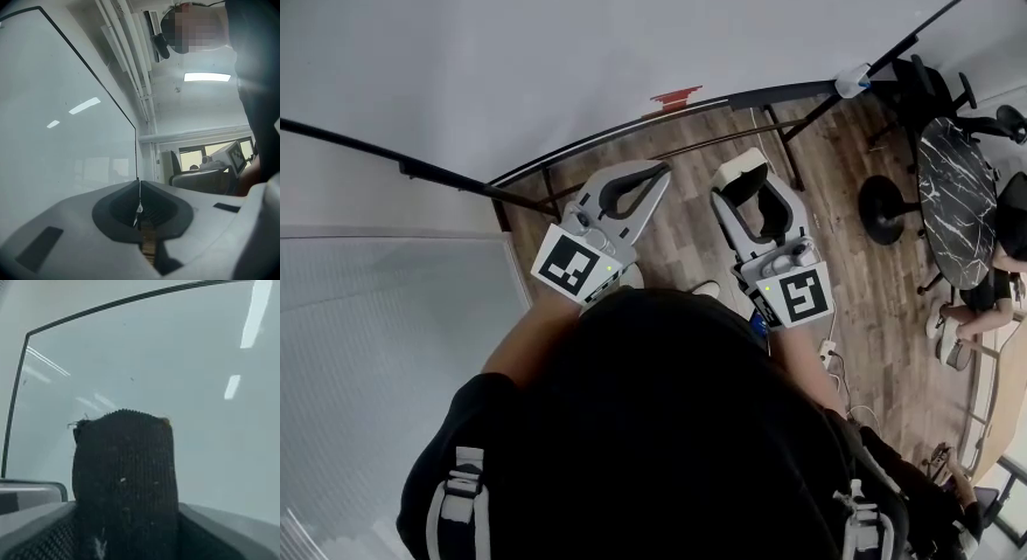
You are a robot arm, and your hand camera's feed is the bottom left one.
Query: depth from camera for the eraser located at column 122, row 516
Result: 91 mm.
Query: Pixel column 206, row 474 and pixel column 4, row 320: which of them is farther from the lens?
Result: Pixel column 4, row 320.
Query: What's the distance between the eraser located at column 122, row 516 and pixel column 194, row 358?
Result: 411 mm.
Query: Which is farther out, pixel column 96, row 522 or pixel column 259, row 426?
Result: Pixel column 259, row 426.
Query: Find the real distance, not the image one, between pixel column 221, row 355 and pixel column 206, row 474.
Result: 264 mm.
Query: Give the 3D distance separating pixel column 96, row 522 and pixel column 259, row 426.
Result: 377 mm.
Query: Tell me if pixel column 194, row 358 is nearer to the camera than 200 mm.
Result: Nope.
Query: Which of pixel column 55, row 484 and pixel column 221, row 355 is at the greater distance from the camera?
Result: Pixel column 221, row 355.
